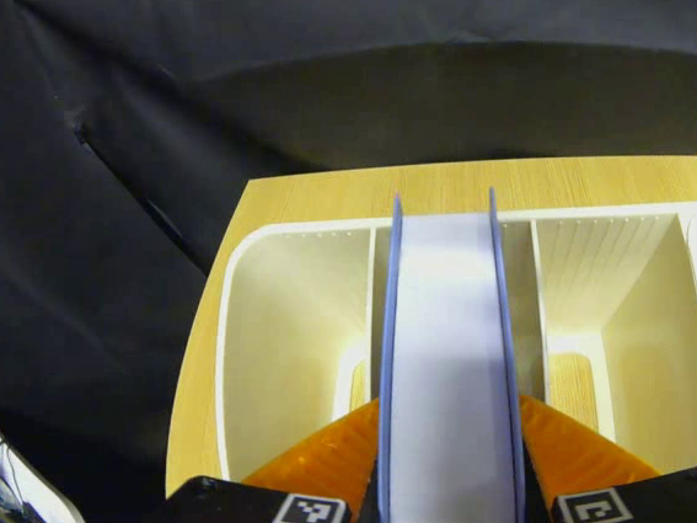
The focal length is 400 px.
The spot at [509, 240] or the spot at [621, 377], which one's closer?
the spot at [509, 240]
Now determine: the spot at [504, 371] or the spot at [422, 137], which is farther from the camera?
the spot at [422, 137]
Which of the spot at [411, 359] and the spot at [177, 235] is the camera farther from?
the spot at [177, 235]
I'd like the distance from the camera to the spot at [386, 137].
44 centimeters
What's the straight distance from the spot at [422, 137] over to the spot at [177, 235]?
50 centimeters
